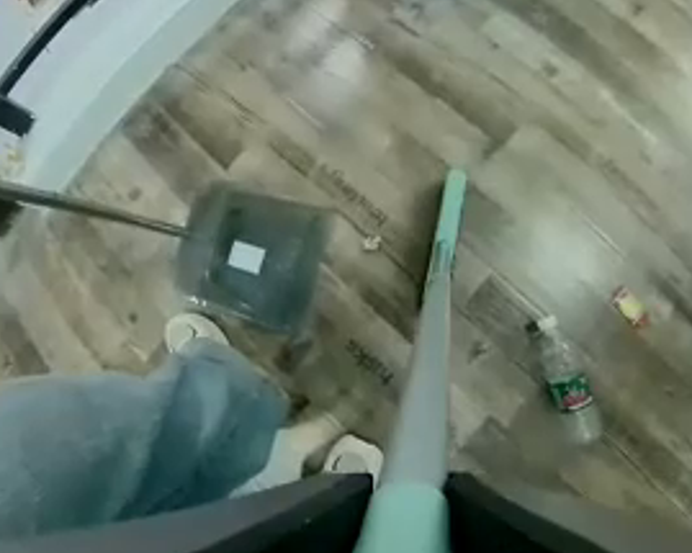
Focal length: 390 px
1. Point to a plastic bottle.
(559, 374)
2. farther from camera: the spot at (567, 281) than the spot at (150, 117)? Yes or no?
no
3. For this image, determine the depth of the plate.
There isn't a plate in this view.
